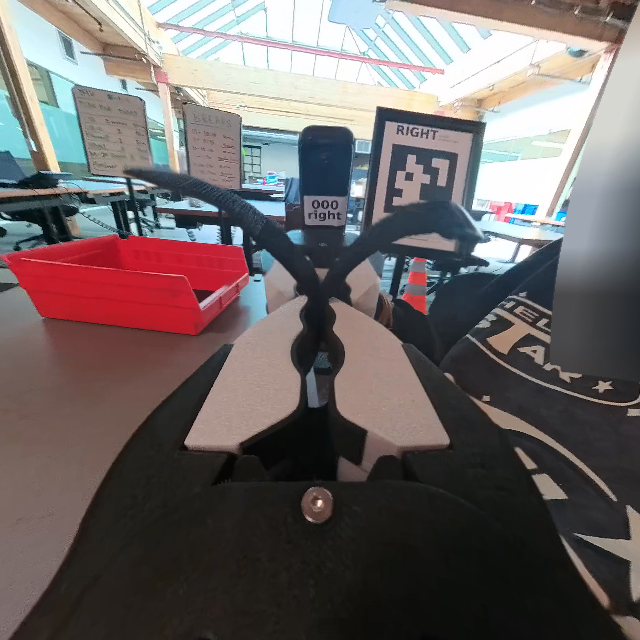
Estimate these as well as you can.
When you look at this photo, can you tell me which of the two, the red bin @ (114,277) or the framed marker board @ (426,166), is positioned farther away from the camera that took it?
The framed marker board.
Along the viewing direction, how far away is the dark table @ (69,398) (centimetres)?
I'd estimate 29.3 centimetres.
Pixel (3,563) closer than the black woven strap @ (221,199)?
No.
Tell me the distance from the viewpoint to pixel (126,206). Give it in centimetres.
Approximately 367.1 centimetres.
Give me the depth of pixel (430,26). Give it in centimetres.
Its depth is about 458.1 centimetres.
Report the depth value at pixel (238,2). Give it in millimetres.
Around 4386 millimetres.
